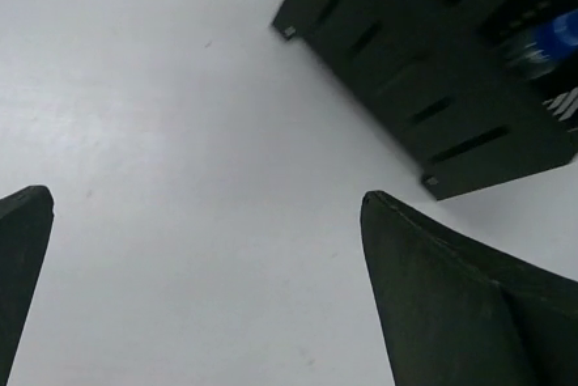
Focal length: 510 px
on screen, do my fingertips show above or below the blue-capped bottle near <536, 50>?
Below
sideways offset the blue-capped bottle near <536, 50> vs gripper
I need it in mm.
Right: 192 millimetres
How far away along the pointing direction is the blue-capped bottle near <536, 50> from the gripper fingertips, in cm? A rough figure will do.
Around 15 centimetres
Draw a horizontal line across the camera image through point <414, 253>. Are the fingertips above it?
Yes
